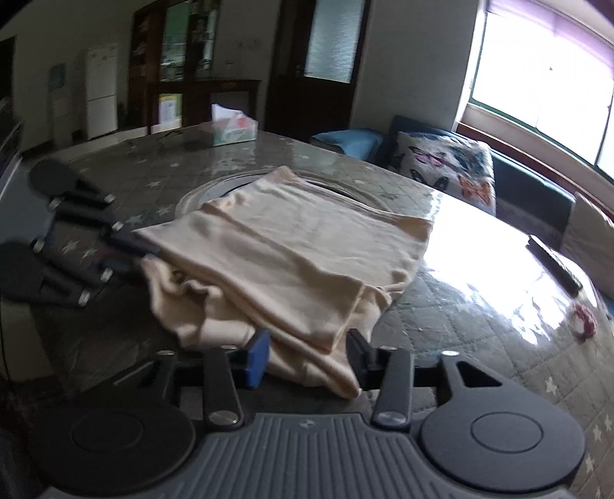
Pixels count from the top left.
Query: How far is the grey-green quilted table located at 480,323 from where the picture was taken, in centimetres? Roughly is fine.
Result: ~27 cm
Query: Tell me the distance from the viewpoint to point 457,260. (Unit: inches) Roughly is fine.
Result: ~14 in
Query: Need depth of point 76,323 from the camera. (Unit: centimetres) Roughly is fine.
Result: ~19 cm
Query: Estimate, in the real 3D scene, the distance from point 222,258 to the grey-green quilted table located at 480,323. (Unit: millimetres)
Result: ~282 mm
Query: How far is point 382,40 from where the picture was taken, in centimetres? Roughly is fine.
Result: ~155 cm
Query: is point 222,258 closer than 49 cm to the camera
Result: yes
